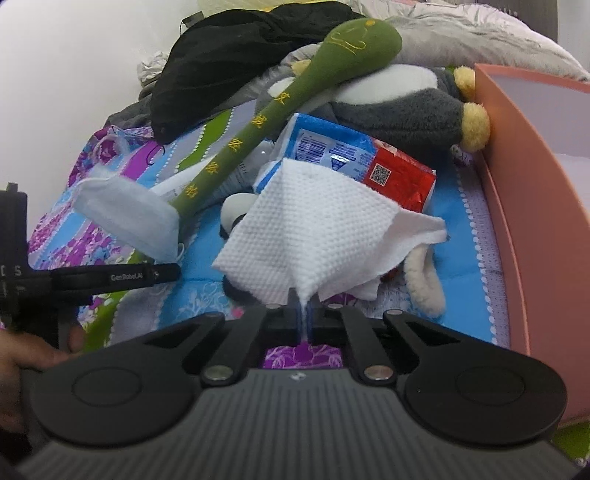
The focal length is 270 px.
### Distance from camera: which is greater, the pink box at (531, 207) or the spot at pixel (222, 30)? Reply in plain English.
That's the spot at pixel (222, 30).

### Where along the depth axis is the spot at pixel (89, 99), counting from the camera? Reply in plain English.
Close to 106 centimetres.

### How far away from the viewer does the spot at pixel (184, 163) sit? Reply in plain English.
Roughly 43 centimetres from the viewpoint.

### Say the depth of the spot at pixel (334, 199). Reply in plain English.
15 centimetres, roughly.

### Which is the closer of the two, the spot at pixel (527, 192) or the spot at pixel (73, 142)? Reply in plain English.
The spot at pixel (527, 192) is in front.

### Work out how far the spot at pixel (429, 272) is from the camera's viewpoint. Reply in plain English.
I'd estimate 18 centimetres.

